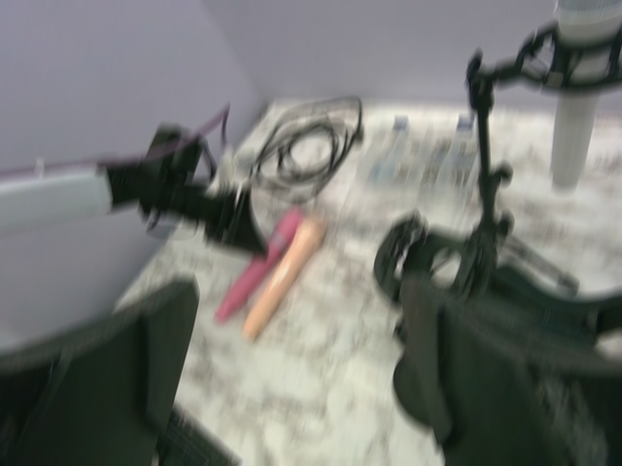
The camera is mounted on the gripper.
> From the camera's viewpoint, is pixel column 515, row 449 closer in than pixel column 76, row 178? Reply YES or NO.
YES.
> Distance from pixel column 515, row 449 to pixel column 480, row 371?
1.6 cm.
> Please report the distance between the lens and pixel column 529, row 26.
55.9 cm.
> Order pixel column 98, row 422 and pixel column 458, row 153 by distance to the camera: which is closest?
Pixel column 98, row 422.
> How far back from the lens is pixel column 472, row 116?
70.6 cm.
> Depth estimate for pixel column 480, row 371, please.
8.2 cm.
